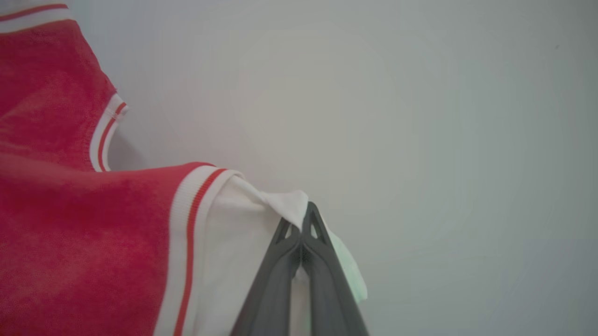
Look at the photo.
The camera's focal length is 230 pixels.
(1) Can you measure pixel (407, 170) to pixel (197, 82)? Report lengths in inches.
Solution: Approx. 7.6 in
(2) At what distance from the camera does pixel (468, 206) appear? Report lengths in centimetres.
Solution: Approx. 18.6 cm
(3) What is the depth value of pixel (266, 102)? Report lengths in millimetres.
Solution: Approx. 200 mm
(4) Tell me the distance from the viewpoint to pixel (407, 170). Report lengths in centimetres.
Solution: Approx. 19.1 cm
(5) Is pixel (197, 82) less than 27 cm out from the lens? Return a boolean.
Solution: True
